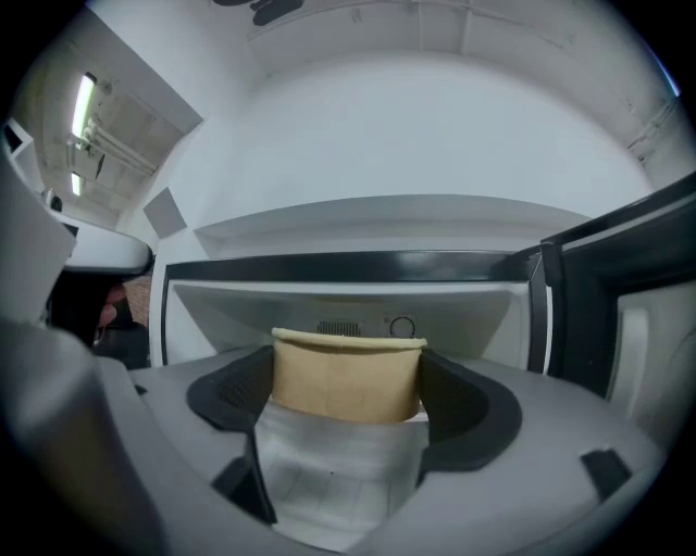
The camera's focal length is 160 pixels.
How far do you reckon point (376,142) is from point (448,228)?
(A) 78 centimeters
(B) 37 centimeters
B
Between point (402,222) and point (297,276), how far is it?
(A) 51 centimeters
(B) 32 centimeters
A
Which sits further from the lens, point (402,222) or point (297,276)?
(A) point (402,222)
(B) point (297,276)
A
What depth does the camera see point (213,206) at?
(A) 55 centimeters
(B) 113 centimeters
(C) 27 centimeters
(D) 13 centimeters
A
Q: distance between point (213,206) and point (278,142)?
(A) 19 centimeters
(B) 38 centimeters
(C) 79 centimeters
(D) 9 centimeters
B
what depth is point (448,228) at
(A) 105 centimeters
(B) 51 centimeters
B
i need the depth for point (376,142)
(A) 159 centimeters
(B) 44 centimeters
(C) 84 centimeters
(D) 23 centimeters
B
